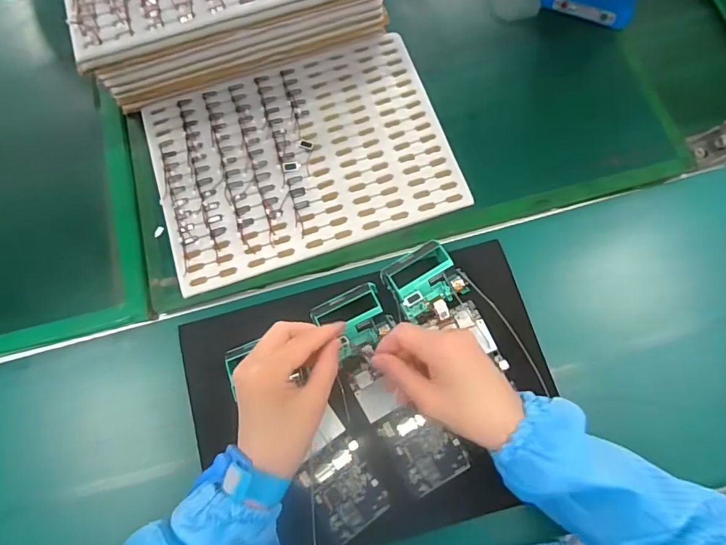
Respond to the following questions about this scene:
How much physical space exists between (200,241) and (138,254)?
0.234 feet

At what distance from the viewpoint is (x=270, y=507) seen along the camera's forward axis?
1.134 feet

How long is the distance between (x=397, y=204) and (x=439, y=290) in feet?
0.347

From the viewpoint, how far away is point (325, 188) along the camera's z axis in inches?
19.70

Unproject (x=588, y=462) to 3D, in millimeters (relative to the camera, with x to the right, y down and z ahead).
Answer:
(160, 134, 327)

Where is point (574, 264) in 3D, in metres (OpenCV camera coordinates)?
(0.308, -0.012, 0.672)

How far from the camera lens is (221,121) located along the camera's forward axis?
52.6cm

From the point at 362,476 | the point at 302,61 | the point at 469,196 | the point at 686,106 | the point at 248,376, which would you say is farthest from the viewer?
the point at 686,106

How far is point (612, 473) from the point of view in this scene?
32.3 centimetres

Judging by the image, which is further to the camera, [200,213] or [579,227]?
[579,227]

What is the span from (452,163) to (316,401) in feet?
0.963

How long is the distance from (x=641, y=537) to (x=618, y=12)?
1.769 ft

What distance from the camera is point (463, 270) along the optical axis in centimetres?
46.3

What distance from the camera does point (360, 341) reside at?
438mm

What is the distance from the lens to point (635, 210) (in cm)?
61.0

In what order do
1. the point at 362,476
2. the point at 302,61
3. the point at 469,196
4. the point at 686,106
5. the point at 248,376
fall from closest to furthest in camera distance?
the point at 248,376, the point at 362,476, the point at 469,196, the point at 302,61, the point at 686,106

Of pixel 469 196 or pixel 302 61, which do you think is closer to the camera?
pixel 469 196

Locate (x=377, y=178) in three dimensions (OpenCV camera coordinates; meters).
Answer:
(0.016, -0.102, 0.501)

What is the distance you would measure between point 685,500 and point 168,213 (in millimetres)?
518

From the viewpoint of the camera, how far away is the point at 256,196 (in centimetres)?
49.9

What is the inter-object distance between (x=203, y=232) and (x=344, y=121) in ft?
0.655

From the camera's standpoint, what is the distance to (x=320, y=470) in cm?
42.7

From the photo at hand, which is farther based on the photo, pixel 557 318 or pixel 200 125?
pixel 557 318
